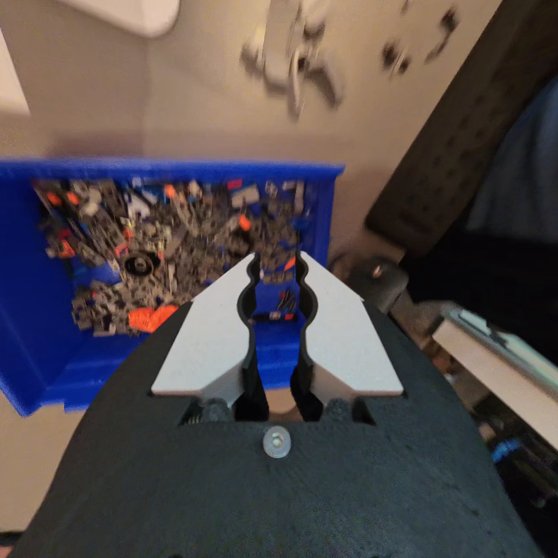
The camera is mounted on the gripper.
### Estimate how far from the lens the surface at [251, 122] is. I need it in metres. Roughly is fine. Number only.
0.23

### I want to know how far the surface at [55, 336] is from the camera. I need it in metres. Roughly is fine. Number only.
0.24

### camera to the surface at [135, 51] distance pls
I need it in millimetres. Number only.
197

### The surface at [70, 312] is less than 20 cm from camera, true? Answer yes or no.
No

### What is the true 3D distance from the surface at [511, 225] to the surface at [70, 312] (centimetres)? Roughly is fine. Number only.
47

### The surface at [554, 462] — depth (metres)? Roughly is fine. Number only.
2.01

